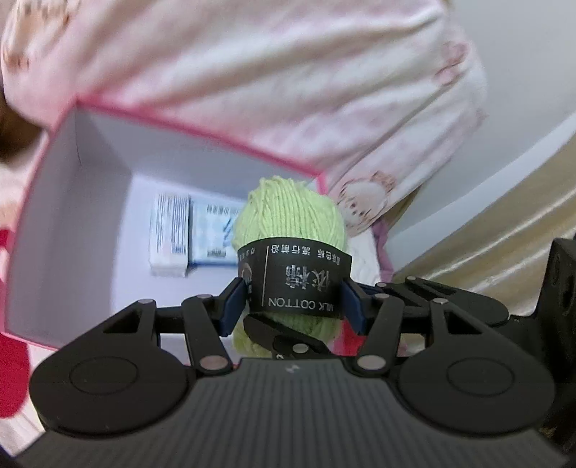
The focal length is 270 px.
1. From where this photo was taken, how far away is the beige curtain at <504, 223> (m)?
about 0.512 metres
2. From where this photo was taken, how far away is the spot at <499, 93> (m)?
about 0.415 metres
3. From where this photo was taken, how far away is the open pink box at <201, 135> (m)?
about 0.239 metres
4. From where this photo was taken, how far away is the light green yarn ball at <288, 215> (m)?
about 0.148 metres
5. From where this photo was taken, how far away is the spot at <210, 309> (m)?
about 0.100 metres
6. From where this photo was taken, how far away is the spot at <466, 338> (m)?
about 0.061 metres
